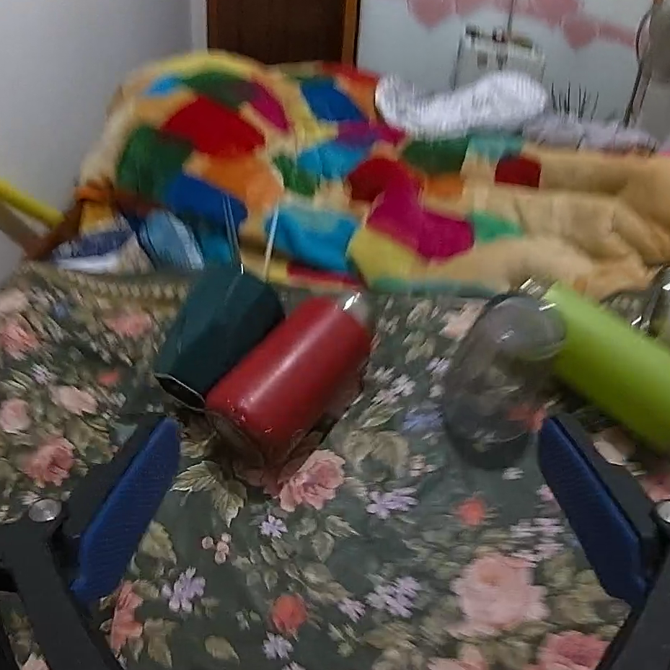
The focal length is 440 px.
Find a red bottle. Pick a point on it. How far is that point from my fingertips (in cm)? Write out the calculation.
Where the fingertips would meet: pixel (358, 409), depth ≈ 13.1 cm
Red bottle: pixel (306, 368), depth ≈ 26.6 cm
Forward = object depth - fingertip depth = 26.6 - 13.1 = 13.5 cm
Right of the fingertips ≈ -3.1 cm
Down from the fingertips ≈ 1.1 cm
Total distance = √(forward² + right² + down²) = √(13.5² + (-3.1)² + 1.1²) = 13.9 cm
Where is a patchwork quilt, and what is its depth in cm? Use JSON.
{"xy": [286, 159], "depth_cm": 74.4}
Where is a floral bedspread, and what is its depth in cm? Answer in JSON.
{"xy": [402, 598], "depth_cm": 20.4}
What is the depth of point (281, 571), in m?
0.214
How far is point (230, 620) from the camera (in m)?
0.188
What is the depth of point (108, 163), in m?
0.676
